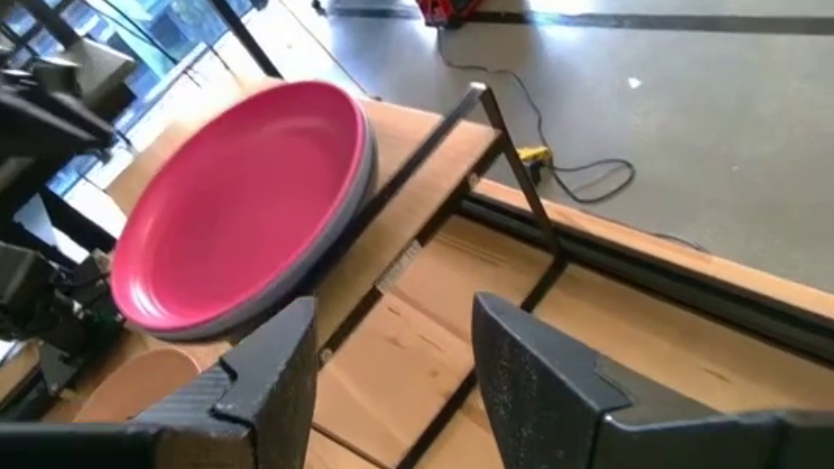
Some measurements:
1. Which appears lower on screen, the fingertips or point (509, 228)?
The fingertips.
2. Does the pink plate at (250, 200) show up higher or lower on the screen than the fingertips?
Higher.
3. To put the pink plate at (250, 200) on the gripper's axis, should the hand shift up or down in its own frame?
Down.
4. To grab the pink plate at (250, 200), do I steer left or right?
Left.
